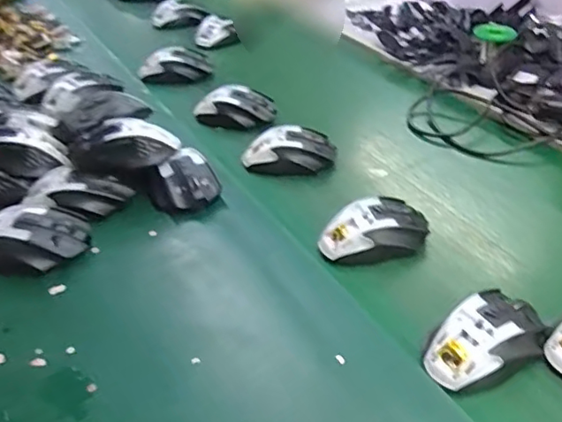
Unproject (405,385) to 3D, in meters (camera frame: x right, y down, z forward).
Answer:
(0.102, 0.143, 0.448)

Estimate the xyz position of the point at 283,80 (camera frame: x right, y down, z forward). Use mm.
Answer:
(9, -273, 1209)

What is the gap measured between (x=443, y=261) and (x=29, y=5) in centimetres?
102.1

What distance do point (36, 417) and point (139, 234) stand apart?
223 mm

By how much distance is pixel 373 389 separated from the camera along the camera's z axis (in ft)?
1.484

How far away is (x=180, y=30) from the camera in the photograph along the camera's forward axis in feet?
4.051

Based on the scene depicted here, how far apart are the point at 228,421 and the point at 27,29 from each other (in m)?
0.905

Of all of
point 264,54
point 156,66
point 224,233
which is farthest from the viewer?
point 264,54

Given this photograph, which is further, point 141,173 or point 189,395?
point 141,173

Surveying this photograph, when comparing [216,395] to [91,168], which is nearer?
[216,395]

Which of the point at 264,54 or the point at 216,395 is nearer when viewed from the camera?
the point at 216,395

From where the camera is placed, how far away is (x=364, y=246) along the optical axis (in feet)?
1.833

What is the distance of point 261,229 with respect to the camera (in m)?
0.627

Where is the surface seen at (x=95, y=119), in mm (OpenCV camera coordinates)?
(-216, -107, 723)

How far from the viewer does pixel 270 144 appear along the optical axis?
2.369 feet

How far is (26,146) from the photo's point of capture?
27.14 inches

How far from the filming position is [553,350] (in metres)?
0.441

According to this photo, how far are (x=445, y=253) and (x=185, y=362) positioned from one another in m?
0.281

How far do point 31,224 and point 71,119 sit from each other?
0.175 metres

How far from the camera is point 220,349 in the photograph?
1.608ft

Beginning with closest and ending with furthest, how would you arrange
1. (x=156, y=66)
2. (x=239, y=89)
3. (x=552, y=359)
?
1. (x=552, y=359)
2. (x=239, y=89)
3. (x=156, y=66)

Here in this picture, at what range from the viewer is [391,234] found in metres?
0.563

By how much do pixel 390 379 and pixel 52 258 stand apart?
1.175 feet
